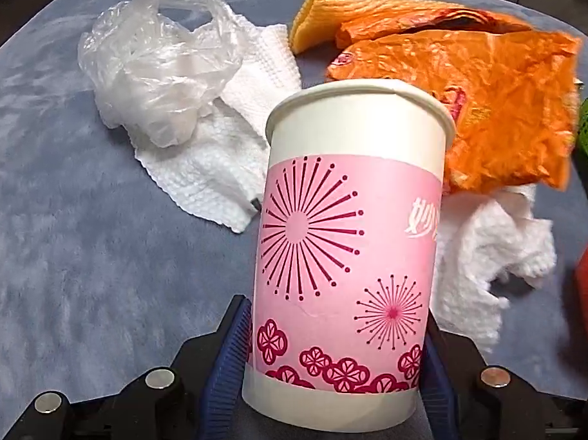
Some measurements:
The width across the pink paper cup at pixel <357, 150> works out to 0.05 m.
